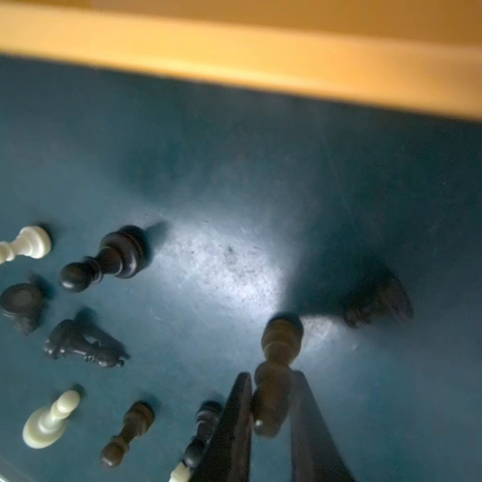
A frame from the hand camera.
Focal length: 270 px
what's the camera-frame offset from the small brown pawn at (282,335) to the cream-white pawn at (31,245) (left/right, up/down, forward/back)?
Left by 125 mm, up by 34 mm, forward by 23 mm.
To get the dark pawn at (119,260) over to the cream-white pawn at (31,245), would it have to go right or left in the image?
Left.
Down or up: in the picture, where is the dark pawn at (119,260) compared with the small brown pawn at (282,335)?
Up.
